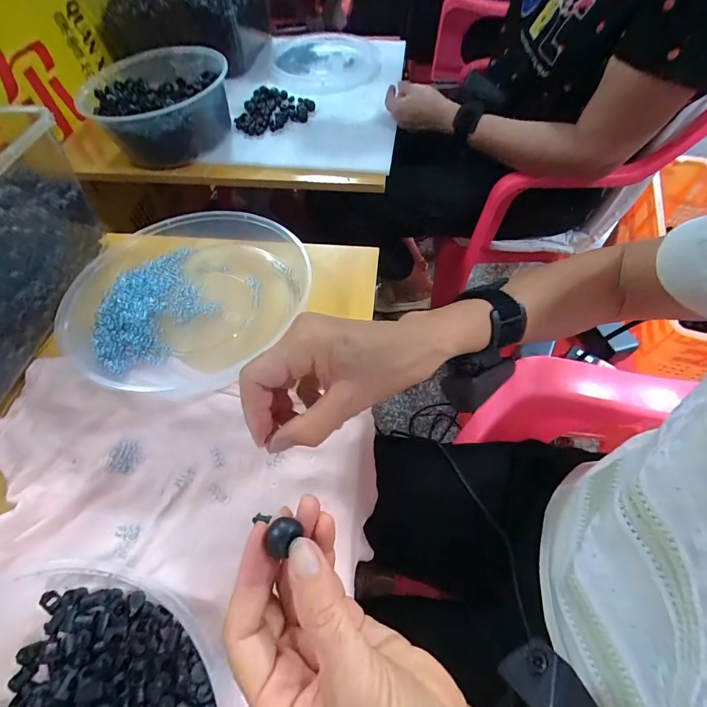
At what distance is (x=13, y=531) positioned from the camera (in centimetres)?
26.4

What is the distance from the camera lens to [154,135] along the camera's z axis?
53.8cm

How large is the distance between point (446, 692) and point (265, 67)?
0.912 meters

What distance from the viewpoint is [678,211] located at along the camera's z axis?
0.909 meters

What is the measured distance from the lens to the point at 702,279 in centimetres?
23.5

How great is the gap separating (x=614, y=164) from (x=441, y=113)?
0.266m

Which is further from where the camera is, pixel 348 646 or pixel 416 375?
pixel 416 375

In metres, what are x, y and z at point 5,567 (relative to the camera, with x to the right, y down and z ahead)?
(-0.246, 0.151, 0.254)

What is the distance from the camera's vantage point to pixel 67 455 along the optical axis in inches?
11.70

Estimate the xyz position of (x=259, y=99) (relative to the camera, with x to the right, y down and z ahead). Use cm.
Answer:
(-17.1, -46.3, 65.3)

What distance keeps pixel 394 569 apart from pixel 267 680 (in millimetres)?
317

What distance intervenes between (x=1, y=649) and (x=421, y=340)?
13.39 inches

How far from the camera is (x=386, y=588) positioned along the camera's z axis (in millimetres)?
424

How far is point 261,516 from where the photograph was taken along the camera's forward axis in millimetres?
269

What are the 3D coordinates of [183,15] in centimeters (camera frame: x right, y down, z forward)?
(-32.4, -64.1, 68.2)

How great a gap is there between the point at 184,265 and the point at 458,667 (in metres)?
0.532

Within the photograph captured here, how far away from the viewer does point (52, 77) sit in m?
0.600

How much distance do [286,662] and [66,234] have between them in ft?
1.387

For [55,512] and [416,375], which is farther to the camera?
[55,512]

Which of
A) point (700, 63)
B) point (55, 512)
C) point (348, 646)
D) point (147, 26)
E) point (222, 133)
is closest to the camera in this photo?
point (348, 646)

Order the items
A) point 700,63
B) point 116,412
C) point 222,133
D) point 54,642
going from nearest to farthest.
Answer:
point 54,642 → point 116,412 → point 700,63 → point 222,133

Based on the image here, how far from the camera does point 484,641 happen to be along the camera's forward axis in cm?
39.1

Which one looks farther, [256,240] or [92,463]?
[256,240]
